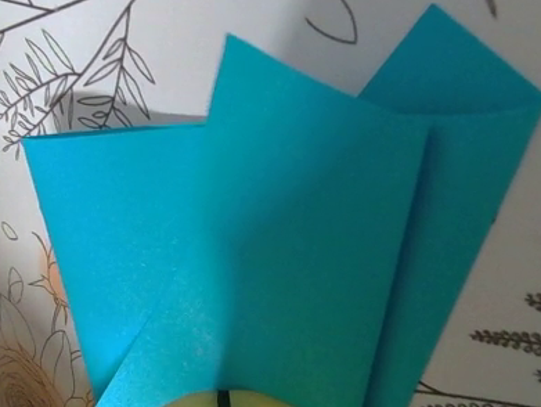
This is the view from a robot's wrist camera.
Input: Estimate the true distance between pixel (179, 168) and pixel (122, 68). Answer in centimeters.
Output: 2.0 cm
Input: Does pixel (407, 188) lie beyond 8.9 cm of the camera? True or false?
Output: false
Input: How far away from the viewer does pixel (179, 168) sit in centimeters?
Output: 8.1 cm
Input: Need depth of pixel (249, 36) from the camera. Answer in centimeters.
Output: 7.2 cm
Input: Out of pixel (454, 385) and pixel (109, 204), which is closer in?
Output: pixel (454, 385)
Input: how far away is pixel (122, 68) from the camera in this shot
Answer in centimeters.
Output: 8.6 cm
